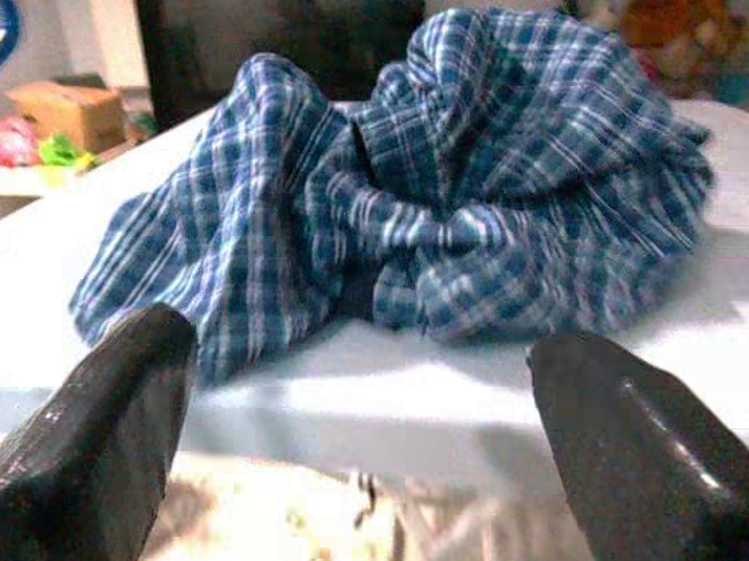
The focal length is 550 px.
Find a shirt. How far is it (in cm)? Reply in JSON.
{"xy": [428, 175], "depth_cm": 24.4}
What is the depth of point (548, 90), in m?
0.259
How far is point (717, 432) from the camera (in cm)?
6.6
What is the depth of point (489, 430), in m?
0.192
